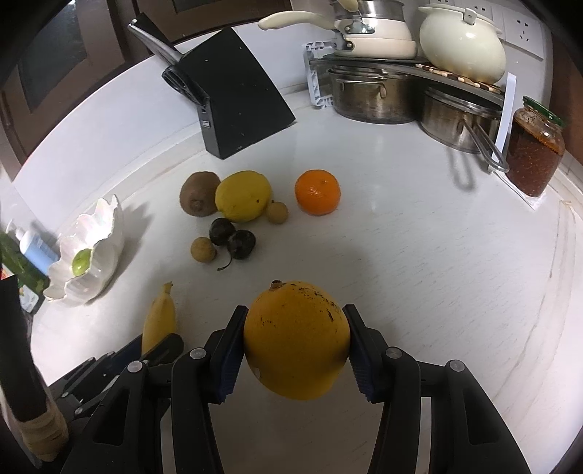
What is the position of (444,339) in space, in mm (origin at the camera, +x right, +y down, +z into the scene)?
(115, 68, 134)

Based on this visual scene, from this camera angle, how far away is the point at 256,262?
0.693 feet

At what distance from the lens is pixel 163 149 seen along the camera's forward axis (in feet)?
1.20

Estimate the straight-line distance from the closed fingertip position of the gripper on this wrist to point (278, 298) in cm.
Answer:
4.3

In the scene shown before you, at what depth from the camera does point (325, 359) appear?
0.08m

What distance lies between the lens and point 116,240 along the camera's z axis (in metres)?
0.23

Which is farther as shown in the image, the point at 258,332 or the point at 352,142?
the point at 352,142

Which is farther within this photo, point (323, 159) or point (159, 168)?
point (159, 168)

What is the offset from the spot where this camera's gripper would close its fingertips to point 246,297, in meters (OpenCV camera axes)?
(-0.043, 0.004, 0.061)

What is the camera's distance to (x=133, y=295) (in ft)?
0.70

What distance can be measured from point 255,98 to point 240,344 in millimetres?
376

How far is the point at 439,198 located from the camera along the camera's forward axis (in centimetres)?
22.1

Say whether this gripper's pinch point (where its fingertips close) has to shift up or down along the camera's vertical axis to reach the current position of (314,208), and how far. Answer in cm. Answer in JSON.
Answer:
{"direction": "up", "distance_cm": 7.8}

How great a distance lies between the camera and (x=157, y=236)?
269 millimetres

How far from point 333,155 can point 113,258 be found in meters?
0.34

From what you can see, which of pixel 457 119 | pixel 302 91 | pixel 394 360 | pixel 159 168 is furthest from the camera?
pixel 302 91

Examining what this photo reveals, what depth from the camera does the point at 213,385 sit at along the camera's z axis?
2.49 inches

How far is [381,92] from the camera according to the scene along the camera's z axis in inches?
11.79

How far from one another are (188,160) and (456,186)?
0.47 meters

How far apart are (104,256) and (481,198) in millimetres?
478

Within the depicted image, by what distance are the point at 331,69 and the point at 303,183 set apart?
33.4cm

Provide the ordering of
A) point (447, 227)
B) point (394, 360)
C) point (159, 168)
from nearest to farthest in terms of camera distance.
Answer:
1. point (394, 360)
2. point (447, 227)
3. point (159, 168)

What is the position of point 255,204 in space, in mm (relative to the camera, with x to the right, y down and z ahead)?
(-39, -46, 218)

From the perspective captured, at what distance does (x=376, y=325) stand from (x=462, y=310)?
78mm

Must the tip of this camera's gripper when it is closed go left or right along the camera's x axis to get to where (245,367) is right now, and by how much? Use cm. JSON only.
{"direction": "left", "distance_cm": 3.9}

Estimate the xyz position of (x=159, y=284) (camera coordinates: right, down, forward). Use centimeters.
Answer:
(-15.2, 3.8, 21.7)

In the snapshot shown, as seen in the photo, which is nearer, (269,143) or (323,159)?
(323,159)
